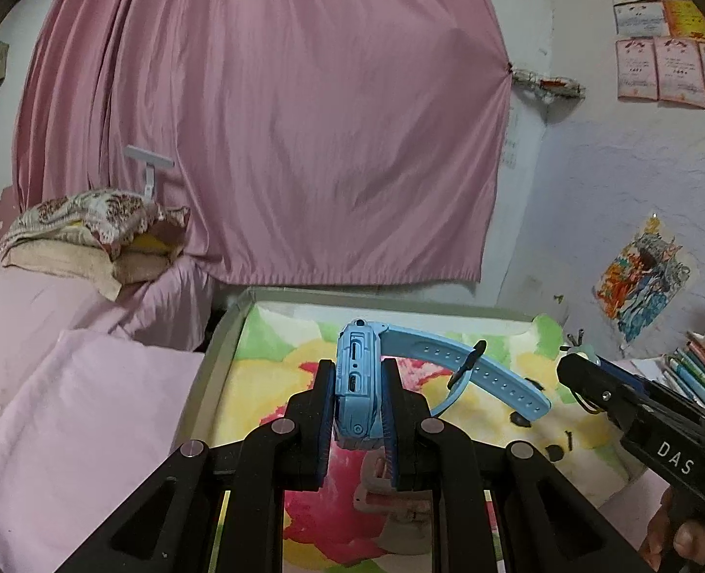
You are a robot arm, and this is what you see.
- farthest of the spot at pixel 499,86 and the spot at pixel 352,303: The spot at pixel 499,86
- farthest of the spot at pixel 374,171 and the spot at pixel 283,309: The spot at pixel 374,171
- farthest of the spot at pixel 111,278 and the spot at pixel 460,349: The spot at pixel 111,278
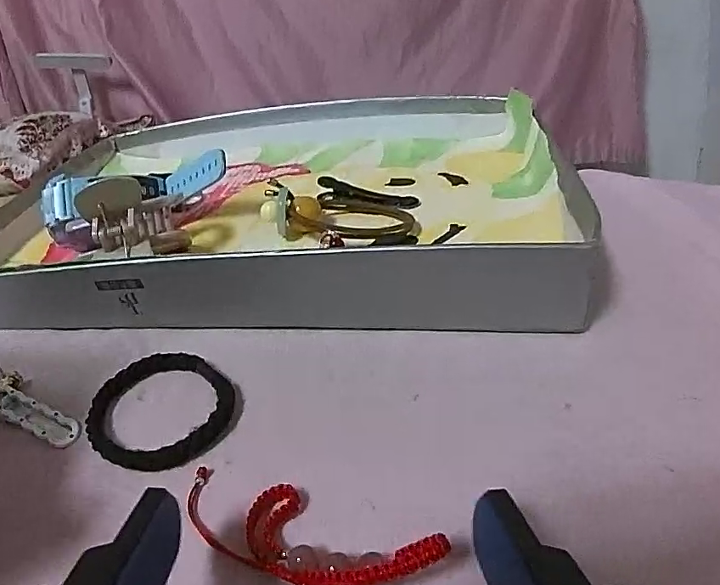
- farthest of the spot at pixel 155,549 and the spot at pixel 390,51: The spot at pixel 390,51
- farthest of the spot at pixel 283,357 and the spot at pixel 252,197: The spot at pixel 252,197
- farthest of the spot at pixel 19,346 and the spot at pixel 3,103: The spot at pixel 3,103
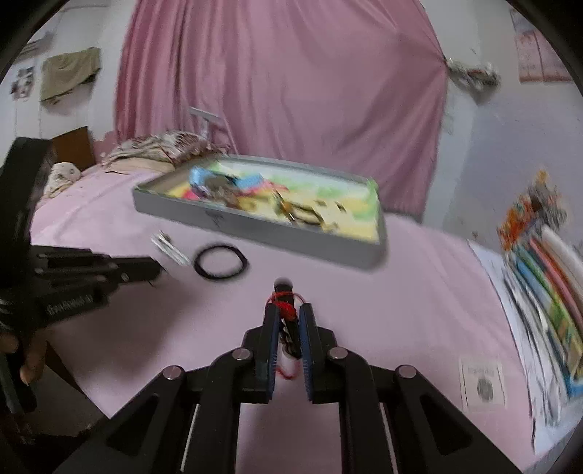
- farthest of the spot at pixel 450,193 and the spot at pixel 226,205: The spot at pixel 450,193
- farthest of the spot at pixel 301,376 and the spot at pixel 393,140: The spot at pixel 393,140
- farthest of the spot at pixel 376,271 and the spot at pixel 239,283: The spot at pixel 376,271
